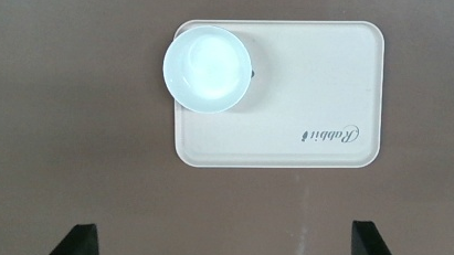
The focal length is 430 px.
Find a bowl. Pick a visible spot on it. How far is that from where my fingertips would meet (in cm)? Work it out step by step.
Where the fingertips would meet: at (227, 230), depth ≈ 16.4 cm
Bowl: at (208, 70), depth ≈ 61.5 cm
Forward = object depth − fingertip depth = 61.5 − 16.4 = 45.1 cm
Right of the fingertips ≈ -5.6 cm
Down from the fingertips ≈ -6.0 cm
Distance = √(forward² + right² + down²) = √(45.1² + (-5.6)² + (-6.0)²) = 45.8 cm
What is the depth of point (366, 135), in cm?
64.4
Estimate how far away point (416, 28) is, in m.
0.627
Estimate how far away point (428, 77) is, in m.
0.637
